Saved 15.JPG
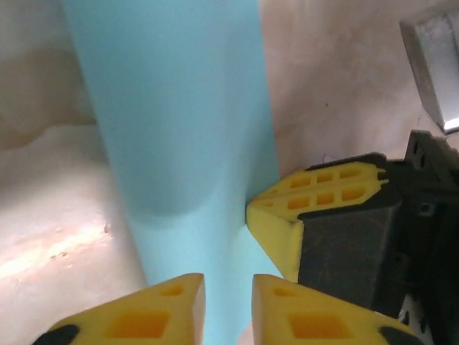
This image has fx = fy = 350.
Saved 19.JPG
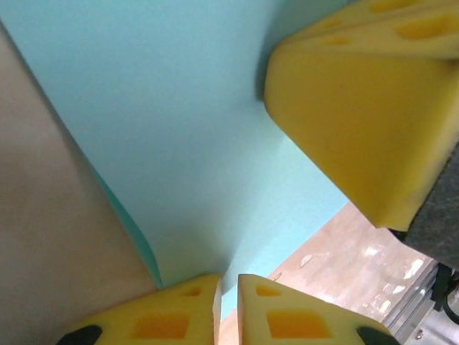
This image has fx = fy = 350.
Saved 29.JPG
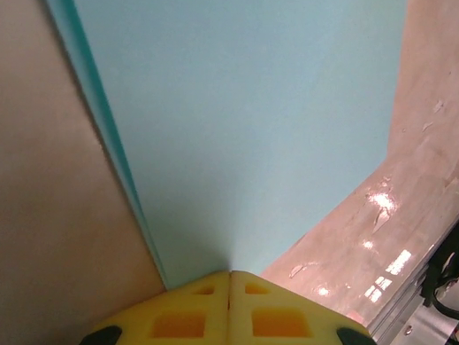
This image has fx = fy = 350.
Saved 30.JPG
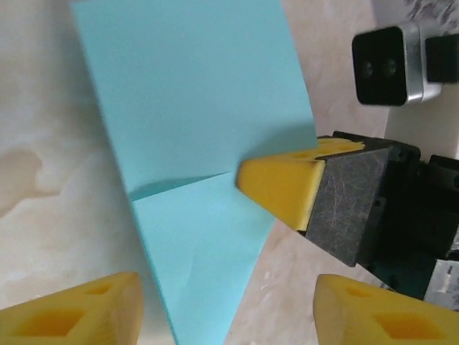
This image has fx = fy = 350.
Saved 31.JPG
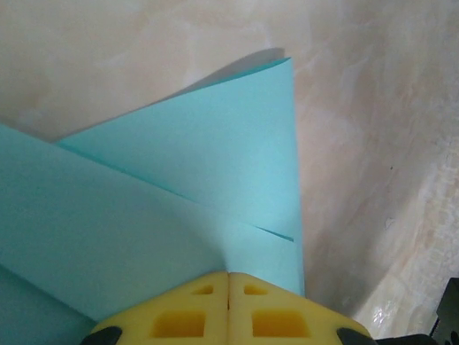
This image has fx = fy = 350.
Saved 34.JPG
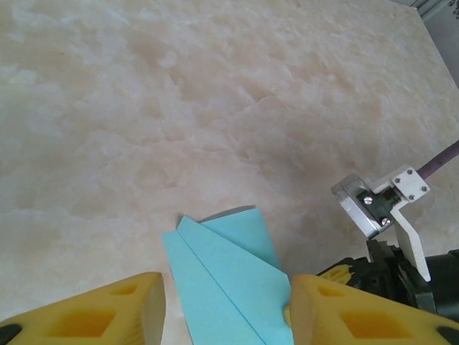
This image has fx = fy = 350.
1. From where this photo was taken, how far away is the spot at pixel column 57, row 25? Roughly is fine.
30 cm.
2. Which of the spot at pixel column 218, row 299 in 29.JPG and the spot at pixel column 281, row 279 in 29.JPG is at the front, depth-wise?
The spot at pixel column 218, row 299 in 29.JPG.
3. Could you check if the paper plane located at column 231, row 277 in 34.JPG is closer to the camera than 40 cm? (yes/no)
Yes.
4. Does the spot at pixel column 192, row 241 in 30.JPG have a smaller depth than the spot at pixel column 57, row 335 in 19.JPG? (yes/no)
No.
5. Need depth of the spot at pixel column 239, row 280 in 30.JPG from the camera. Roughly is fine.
18 cm.
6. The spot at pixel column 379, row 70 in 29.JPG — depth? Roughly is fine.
11 cm.
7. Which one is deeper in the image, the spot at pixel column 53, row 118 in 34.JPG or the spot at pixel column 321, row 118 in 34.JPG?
The spot at pixel column 321, row 118 in 34.JPG.
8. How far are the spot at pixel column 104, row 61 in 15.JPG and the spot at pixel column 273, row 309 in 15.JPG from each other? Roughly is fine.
9 cm.
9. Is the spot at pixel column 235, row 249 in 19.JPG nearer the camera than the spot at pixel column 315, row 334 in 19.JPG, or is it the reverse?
The spot at pixel column 315, row 334 in 19.JPG.
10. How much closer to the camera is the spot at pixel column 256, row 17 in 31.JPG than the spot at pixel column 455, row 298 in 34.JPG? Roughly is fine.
14 cm.
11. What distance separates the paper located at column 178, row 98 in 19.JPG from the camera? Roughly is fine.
7 cm.
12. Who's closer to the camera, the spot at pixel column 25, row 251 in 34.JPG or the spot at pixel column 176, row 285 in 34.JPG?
The spot at pixel column 25, row 251 in 34.JPG.
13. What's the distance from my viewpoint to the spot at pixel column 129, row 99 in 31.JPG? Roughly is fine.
6 cm.
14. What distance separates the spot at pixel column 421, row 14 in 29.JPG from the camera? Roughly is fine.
11 cm.
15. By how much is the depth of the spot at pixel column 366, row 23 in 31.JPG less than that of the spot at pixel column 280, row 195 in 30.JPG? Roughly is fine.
3 cm.
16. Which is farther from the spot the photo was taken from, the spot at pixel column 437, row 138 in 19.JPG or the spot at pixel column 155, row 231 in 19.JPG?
The spot at pixel column 155, row 231 in 19.JPG.
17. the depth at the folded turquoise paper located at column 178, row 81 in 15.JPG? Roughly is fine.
13 cm.
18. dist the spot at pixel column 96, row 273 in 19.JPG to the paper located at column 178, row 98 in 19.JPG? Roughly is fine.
4 cm.
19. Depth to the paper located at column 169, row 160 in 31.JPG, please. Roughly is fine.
7 cm.
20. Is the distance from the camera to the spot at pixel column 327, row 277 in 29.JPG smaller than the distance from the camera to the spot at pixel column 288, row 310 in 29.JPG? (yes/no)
No.
